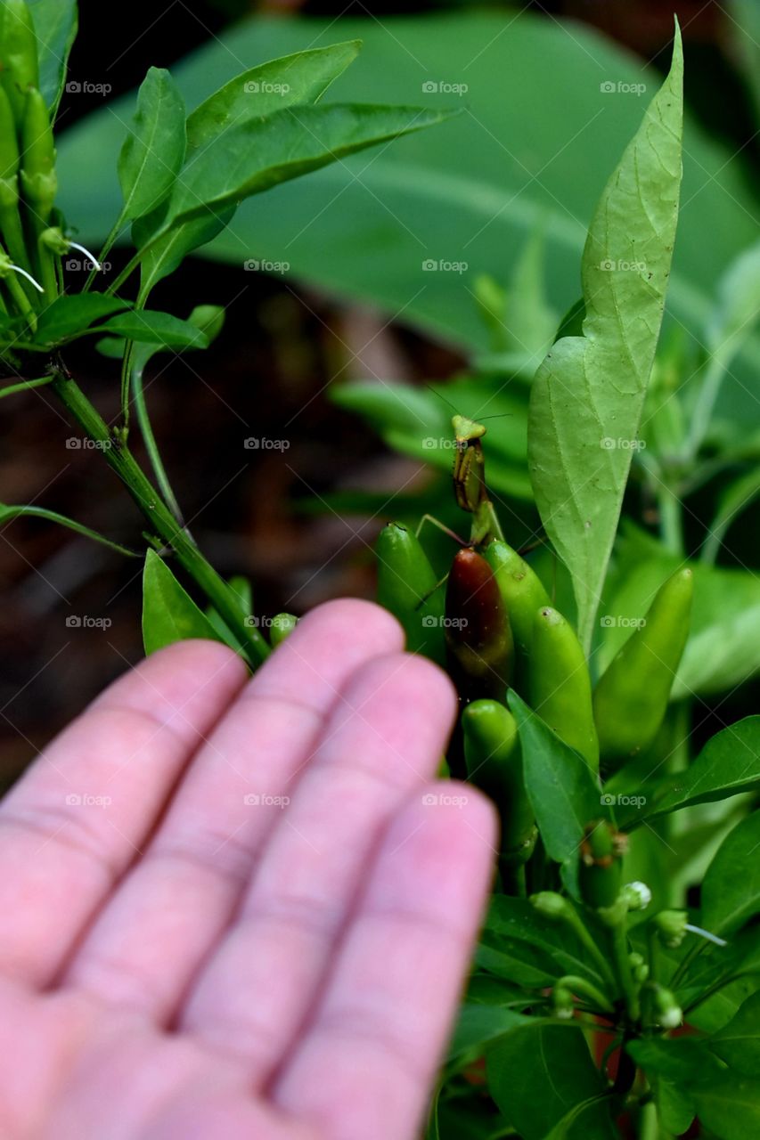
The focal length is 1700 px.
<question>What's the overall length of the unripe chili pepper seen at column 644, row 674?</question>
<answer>4cm</answer>
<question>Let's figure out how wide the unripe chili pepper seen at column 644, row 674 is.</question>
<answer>1cm</answer>
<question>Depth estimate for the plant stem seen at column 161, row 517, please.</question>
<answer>30cm</answer>
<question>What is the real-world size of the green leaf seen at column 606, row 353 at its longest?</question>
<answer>10cm</answer>
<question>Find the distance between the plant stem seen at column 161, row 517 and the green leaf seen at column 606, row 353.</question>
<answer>8cm</answer>
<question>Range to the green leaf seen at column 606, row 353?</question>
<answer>29cm</answer>
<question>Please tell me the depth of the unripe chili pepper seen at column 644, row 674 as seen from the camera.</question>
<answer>31cm</answer>
